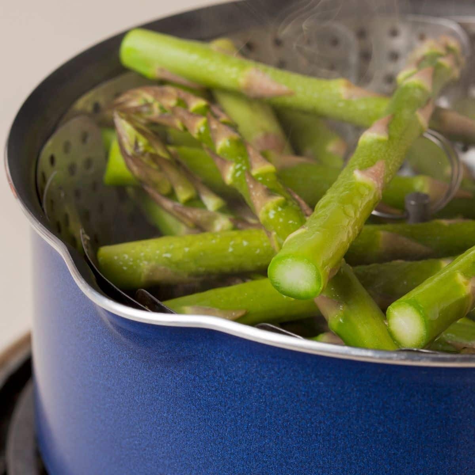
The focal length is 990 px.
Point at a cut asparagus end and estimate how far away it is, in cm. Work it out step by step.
Position in the image: (295, 277)
Edge pixels: (268, 266), (321, 289)
Apparent size = √((321 - 268)² + (289 - 266)²) = 58 px
Actual size ≈ 1.4 cm
Distance from the camera = focal length × actual size / apparent size = 990 × 1.4 / 58 = 23.9 cm
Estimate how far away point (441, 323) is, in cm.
24.7
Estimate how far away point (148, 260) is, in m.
0.297
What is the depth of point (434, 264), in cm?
28.6
